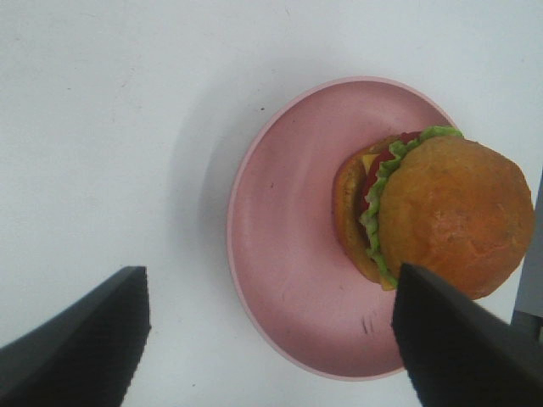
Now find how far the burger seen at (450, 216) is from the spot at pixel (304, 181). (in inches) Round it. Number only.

4

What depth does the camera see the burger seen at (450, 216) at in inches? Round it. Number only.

9

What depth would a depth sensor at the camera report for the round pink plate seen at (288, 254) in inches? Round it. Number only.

12

